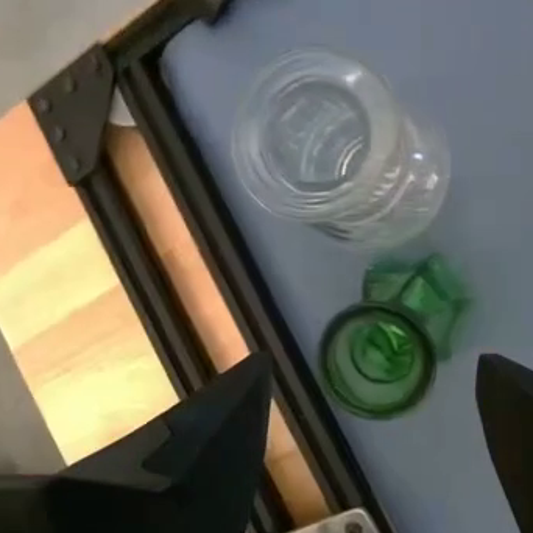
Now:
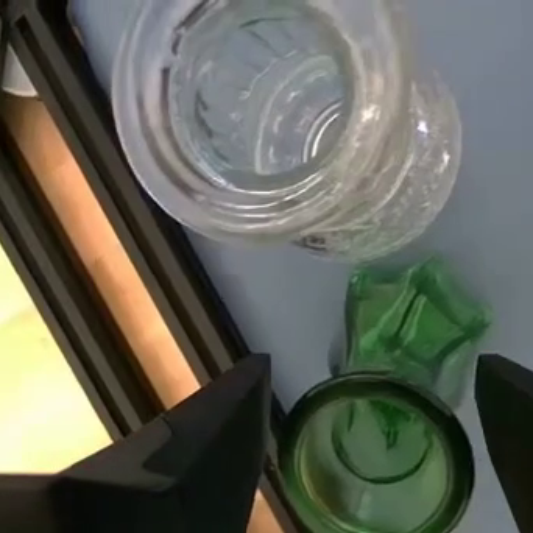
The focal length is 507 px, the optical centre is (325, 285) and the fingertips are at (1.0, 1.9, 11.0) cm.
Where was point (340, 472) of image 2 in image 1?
[354, 373]
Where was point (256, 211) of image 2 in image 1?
[302, 203]
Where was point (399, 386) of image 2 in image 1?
[399, 315]
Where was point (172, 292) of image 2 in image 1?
[230, 275]
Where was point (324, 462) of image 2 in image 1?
[344, 367]
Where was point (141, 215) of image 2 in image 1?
[209, 217]
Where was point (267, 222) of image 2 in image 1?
[308, 210]
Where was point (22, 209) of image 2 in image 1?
[117, 210]
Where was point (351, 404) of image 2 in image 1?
[362, 329]
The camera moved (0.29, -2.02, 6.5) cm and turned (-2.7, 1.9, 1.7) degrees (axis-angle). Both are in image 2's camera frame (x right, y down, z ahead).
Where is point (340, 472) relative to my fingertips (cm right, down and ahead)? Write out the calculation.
In image 1: (354, 373)
Lens distortion: small
With the camera's turn undone = (354, 373) rotated by (2.7, -1.9, -1.7) degrees = (339, 348)
Shift in y = 348 − 472 = -124 px
Pixels from centre = 348 − 285 = 63 px
Depth = (focal length × move down − pixels from centre × move ahead) / shift = (507 × (-2.02) − 63 × 6.5) / (-124) = (-1024.14 − 409.5) / (-124) = -1433.64 / (-124) = 11.6 cm
Right of the camera = (x − centre x) × depth / focal length = (340 − 325) × 11.6 / 507 = 0.3 cm
Down from the camera = (y − centre y) × depth / focal length = (472 − 285) × 11.6 / 507 = 4.3 cm
From the fingertips = (right, down, depth) − fingertips = (0.3, 4.3, 11.6) − (1.0, 1.9, 11.0) = (-0.7, 2.4, 0.6) cm
If I closed now, would that point be between the fingertips? no
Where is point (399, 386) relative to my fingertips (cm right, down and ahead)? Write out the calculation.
In image 1: (399, 315)
Lens distortion: small
With the camera's turn undone = (399, 315) rotated by (2.7, -1.9, -1.7) degrees = (382, 289)
Shift in y = 289 − 386 = -97 px
Pixels from centre = 289 − 285 = 4 px
Depth = (focal length × move down − pixels from centre × move ahead) / shift = (507 × (-2.02) − 4 × 6.5) / (-97) = (-1024.14 − 26) / (-97) = -1050.14 / (-97) = 10.8 cm
Right of the camera = (x − centre x) × depth / focal length = (399 − 325) × 10.8 / 507 = 1.6 cm
Down from the camera = (y − centre y) × depth / focal length = (386 − 285) × 10.8 / 507 = 2.2 cm
From the fingertips = (right, down, depth) − fingertips = (1.6, 2.2, 10.8) − (1.0, 1.9, 11.0) = (0.6, 0.3, -0.2) cm
If I closed now, would that point be between the fingertips? yes
